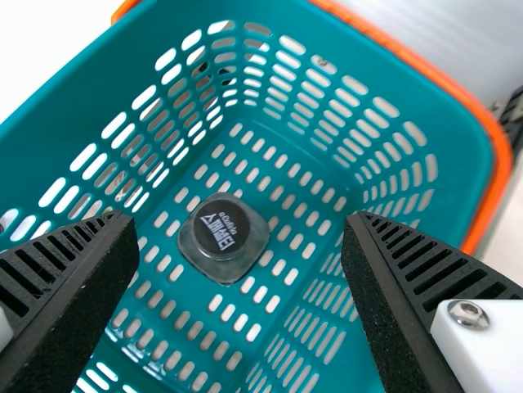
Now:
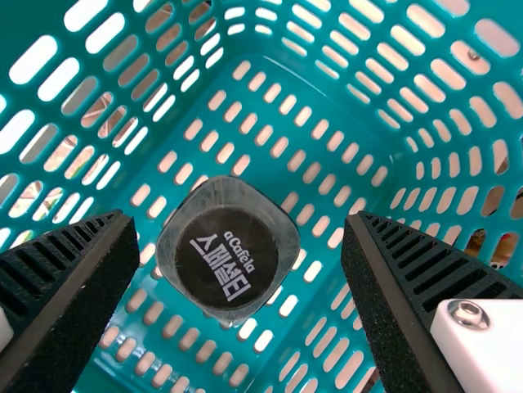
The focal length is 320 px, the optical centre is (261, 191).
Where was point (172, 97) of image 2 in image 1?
[186, 147]
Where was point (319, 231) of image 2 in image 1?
[295, 245]
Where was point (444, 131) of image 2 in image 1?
[377, 166]
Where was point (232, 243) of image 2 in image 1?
[224, 218]
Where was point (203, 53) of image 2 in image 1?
[208, 119]
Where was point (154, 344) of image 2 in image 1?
[168, 335]
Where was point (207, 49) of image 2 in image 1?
[211, 116]
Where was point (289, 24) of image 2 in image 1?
[267, 99]
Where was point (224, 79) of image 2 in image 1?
[223, 137]
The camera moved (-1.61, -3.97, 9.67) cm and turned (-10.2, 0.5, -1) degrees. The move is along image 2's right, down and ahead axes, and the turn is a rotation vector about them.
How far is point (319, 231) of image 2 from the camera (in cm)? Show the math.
In image 1: (295, 245)
Lens distortion: small
Without the rotation = (295, 245) rotated by (10.2, -0.5, 1) degrees = (291, 188)
Parallax in y = 188 - 231 = -43 px
Pixels from centre = 188 - 191 = -3 px
Depth = (focal length × move down - pixels from centre × move ahead) / parallax = (320 × (-3.97) - (-3) × 9.67) / (-43) = (-1270.4 - (-29.01)) / (-43) = -1241.39 / (-43) = 28.9 cm
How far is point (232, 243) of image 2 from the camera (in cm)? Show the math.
In image 1: (224, 218)
Lens distortion: small
Without the rotation = (224, 218) rotated by (10.2, -0.5, 1) degrees = (221, 160)
Parallax in y = 160 - 243 = -83 px
Pixels from centre = 160 - 191 = -31 px
Depth = (focal length × move down - pixels from centre × move ahead) / parallax = (320 × (-3.97) - (-31) × 9.67) / (-83) = (-1270.4 - (-299.77)) / (-83) = -970.63 / (-83) = 11.7 cm
